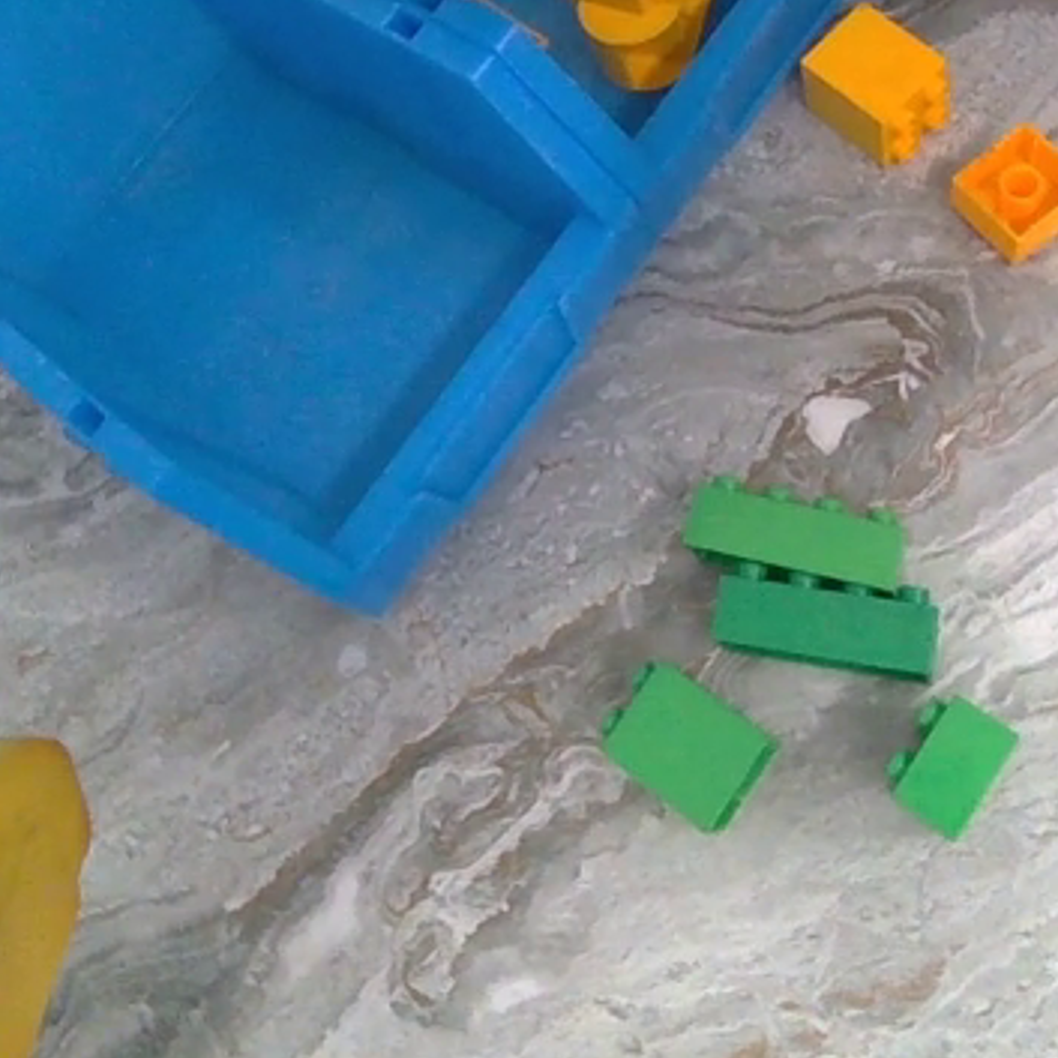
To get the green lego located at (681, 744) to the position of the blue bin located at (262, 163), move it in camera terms 6.5 in left, 7.4 in up and 5.5 in forward.
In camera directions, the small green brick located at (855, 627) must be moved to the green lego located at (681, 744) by 1.9 in left, 1.3 in down and 0.1 in back.
